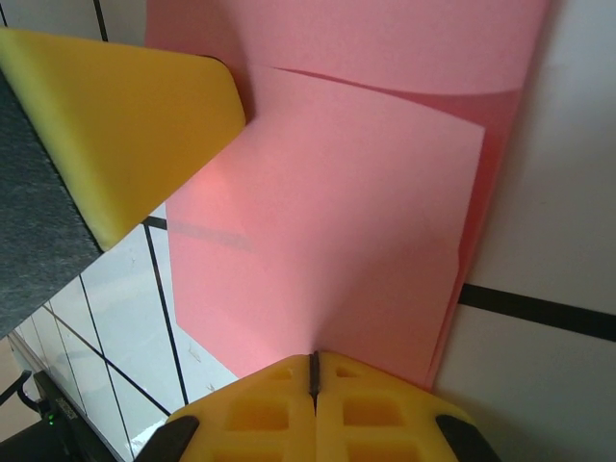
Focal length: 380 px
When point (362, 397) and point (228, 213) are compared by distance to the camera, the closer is point (362, 397).
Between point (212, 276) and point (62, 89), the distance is 7.3 centimeters.
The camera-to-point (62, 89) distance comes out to 5.2 centimeters.
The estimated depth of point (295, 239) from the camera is 8.7 centimeters.
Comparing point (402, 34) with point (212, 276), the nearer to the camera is point (402, 34).
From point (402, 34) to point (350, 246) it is 3.9 centimeters.
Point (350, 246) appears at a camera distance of 7.7 centimeters.
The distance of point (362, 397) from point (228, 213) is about 5.7 centimeters.
